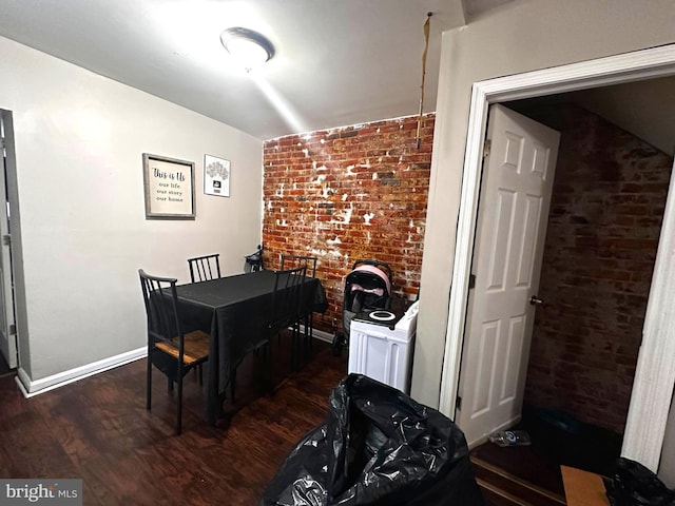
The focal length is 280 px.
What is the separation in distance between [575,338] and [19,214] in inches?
165

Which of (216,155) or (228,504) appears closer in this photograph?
(228,504)

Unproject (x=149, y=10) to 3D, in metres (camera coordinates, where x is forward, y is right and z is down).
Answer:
(1.44, -0.98, -1.27)

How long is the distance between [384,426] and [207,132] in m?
3.22

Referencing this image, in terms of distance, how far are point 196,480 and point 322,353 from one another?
5.35ft

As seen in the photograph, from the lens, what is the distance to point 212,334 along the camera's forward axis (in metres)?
1.75

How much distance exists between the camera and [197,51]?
5.84 feet

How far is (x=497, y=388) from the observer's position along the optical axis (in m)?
1.84

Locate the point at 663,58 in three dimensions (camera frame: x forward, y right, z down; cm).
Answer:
(104, 123, -73)

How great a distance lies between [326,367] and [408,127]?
2.48 meters

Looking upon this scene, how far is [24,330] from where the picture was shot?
2111 mm

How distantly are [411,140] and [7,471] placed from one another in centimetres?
354

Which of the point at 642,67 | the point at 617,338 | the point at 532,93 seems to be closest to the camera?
the point at 642,67

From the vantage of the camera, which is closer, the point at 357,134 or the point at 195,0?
the point at 195,0

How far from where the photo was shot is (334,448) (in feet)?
3.02

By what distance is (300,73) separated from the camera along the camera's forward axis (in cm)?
201

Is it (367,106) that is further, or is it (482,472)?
(367,106)

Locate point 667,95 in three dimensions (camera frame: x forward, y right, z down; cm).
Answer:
(146, 174, -83)

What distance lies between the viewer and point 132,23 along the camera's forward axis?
1.55 meters

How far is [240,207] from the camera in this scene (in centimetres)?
348

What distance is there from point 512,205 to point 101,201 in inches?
121

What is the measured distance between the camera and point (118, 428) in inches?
69.6

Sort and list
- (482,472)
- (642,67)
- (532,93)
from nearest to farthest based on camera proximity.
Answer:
(642,67) → (532,93) → (482,472)
